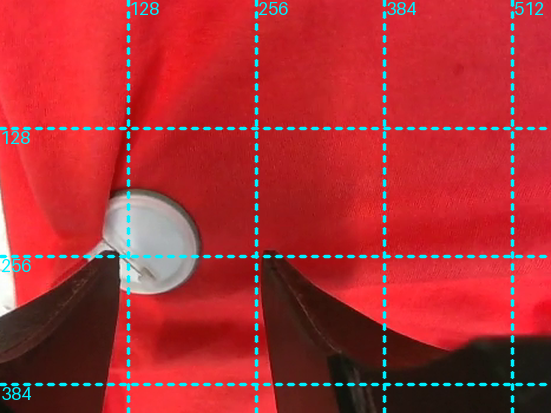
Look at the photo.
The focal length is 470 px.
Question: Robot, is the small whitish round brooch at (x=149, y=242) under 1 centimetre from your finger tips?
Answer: no

